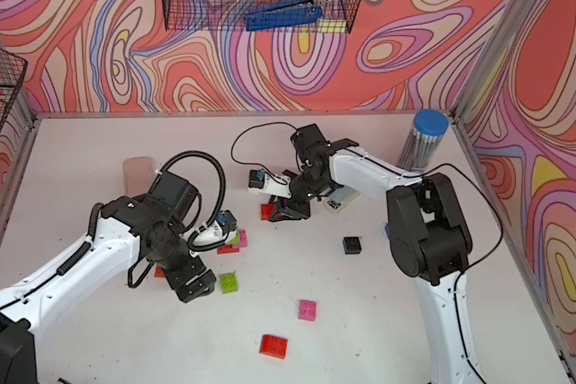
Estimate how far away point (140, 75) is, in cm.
117.3
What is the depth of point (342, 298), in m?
0.910
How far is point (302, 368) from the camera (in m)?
0.822
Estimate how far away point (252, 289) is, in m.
0.917
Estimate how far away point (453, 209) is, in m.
0.625
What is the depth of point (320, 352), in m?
0.836
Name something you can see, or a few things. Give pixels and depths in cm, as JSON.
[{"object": "red lego brick", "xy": [278, 347], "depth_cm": 83.1}, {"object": "magenta lego brick", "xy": [307, 310], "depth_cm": 87.3}]
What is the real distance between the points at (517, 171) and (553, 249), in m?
0.191
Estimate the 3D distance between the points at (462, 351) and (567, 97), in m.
0.565
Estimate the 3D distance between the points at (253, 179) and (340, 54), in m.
0.436
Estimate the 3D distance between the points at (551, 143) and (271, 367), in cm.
71.6
